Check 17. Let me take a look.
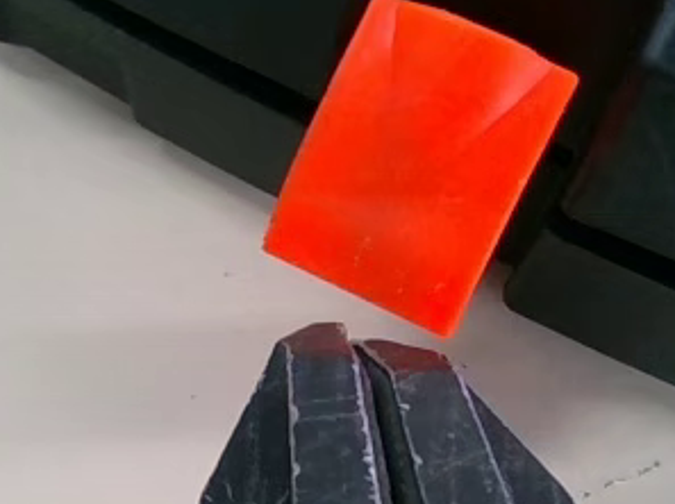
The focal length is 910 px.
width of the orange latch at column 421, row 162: 0.027 meters
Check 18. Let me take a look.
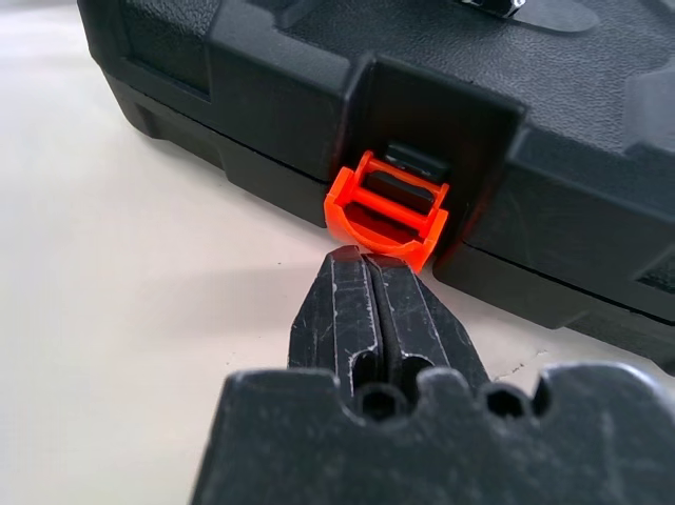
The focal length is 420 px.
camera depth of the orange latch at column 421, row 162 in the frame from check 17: 0.106 meters
